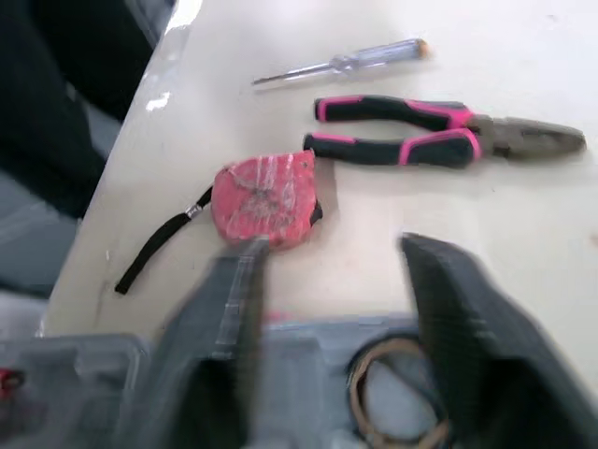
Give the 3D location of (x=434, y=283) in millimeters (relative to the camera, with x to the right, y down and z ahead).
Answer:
(28, 12, 74)

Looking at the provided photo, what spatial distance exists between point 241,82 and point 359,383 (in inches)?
9.26

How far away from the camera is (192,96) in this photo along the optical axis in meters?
0.29

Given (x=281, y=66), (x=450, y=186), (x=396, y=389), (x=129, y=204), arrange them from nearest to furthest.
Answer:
1. (x=396, y=389)
2. (x=450, y=186)
3. (x=129, y=204)
4. (x=281, y=66)

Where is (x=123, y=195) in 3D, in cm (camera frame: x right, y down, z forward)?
(-11.4, -1.8, 23.7)

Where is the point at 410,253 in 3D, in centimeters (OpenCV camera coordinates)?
(2.7, 0.7, 8.8)

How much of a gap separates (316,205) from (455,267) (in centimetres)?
12.8

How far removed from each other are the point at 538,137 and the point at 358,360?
15.0 cm

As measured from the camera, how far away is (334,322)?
0.486 ft

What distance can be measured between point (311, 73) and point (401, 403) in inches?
9.06

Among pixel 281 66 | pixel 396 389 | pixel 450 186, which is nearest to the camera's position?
pixel 396 389

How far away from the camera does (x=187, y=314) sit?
0.06m

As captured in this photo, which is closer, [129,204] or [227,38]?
[129,204]

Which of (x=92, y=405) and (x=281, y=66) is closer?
(x=92, y=405)

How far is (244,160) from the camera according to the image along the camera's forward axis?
0.698 feet

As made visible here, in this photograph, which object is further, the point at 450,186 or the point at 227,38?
the point at 227,38

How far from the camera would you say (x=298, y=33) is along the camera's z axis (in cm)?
31.2

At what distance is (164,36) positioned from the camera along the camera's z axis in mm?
353

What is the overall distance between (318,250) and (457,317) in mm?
126

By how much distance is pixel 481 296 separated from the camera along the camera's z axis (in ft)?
0.21

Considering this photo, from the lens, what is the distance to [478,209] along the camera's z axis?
0.19 meters

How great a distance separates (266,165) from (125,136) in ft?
0.46

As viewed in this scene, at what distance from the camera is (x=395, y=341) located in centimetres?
14.0
